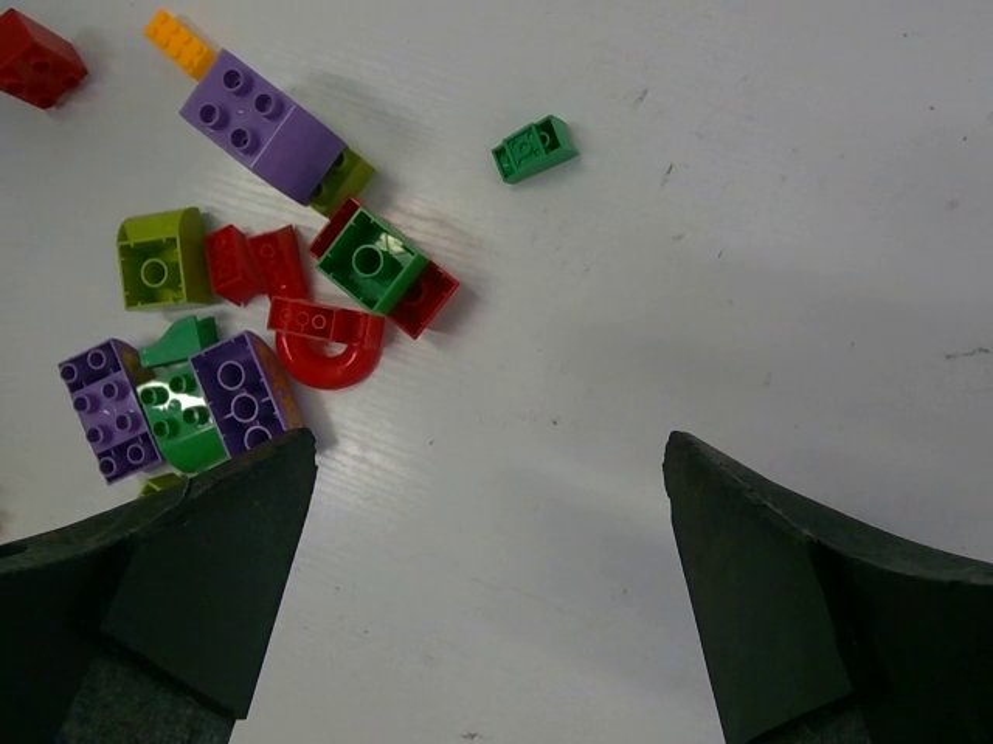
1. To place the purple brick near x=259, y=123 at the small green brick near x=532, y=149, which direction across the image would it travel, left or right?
right
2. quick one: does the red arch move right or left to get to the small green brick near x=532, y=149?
right
